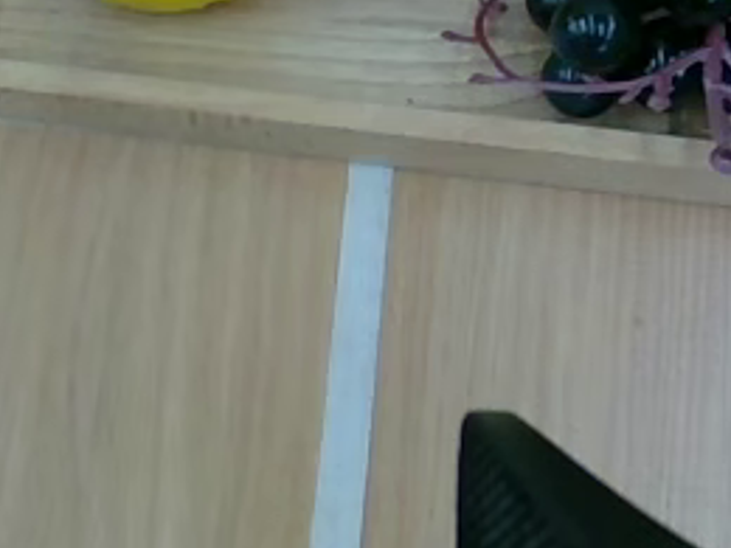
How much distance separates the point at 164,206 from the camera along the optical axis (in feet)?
0.97

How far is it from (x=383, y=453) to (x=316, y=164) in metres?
0.08

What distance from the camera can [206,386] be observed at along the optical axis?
28.5cm

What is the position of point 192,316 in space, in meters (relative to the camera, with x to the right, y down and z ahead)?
(-0.046, 0.011, 0.289)

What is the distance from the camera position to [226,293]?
290 mm

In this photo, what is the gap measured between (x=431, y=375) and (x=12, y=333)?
111mm

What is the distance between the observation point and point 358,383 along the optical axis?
0.943 ft

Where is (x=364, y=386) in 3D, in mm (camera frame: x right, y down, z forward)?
(-1, 28, 287)

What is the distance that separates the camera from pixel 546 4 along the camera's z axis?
27.7 centimetres

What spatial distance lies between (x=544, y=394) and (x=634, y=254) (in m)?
0.05

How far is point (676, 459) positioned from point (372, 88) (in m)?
0.12

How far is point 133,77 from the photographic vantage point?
0.28 metres

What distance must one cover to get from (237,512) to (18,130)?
12.0cm

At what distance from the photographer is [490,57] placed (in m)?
0.29

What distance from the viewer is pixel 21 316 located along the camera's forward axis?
0.939 ft

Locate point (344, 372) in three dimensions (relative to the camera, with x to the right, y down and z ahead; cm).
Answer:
(-0.6, 2.5, 28.8)

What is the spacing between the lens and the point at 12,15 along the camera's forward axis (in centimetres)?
29.6
